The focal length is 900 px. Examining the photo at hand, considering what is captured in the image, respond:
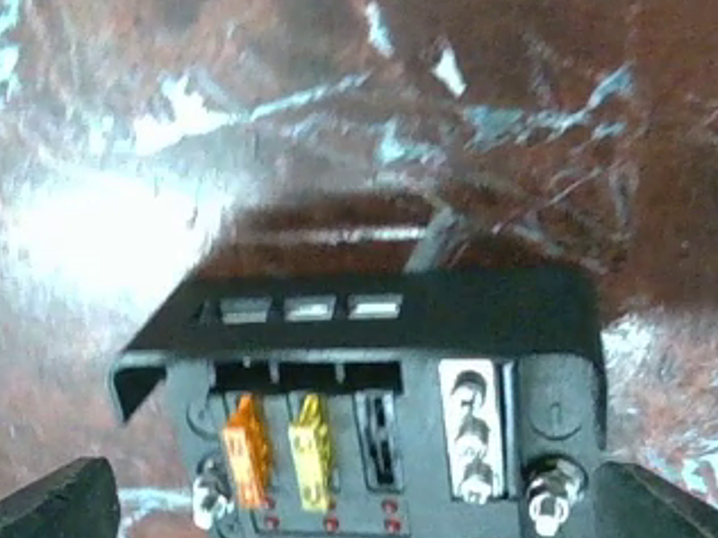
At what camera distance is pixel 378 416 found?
0.161 meters

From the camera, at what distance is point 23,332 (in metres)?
0.198

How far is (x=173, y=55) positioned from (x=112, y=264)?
4.6 cm

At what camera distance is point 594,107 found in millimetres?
154

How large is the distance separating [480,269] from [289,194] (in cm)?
3.9

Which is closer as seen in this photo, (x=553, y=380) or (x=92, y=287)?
(x=553, y=380)

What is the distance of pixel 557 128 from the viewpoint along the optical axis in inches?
6.17

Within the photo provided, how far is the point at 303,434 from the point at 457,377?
30mm

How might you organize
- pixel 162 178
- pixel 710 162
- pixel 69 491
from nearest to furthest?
pixel 69 491
pixel 710 162
pixel 162 178

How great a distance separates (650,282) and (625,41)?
0.044 metres

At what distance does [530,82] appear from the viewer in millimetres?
154

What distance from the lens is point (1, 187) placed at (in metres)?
0.183

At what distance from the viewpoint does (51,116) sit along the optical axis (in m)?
0.174

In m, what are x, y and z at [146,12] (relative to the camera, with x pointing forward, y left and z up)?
(0.162, 0.037, 0.045)

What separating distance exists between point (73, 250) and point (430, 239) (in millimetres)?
74

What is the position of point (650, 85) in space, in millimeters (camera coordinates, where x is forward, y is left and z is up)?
(151, -48, 30)

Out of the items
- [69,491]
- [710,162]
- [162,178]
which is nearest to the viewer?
[69,491]

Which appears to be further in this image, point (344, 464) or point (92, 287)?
point (92, 287)

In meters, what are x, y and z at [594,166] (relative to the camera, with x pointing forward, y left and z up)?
(0.158, -0.041, 0.018)

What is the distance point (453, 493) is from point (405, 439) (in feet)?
0.048

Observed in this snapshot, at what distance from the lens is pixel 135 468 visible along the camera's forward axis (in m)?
0.209

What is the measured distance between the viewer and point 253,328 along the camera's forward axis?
0.161m

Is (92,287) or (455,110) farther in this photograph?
(92,287)
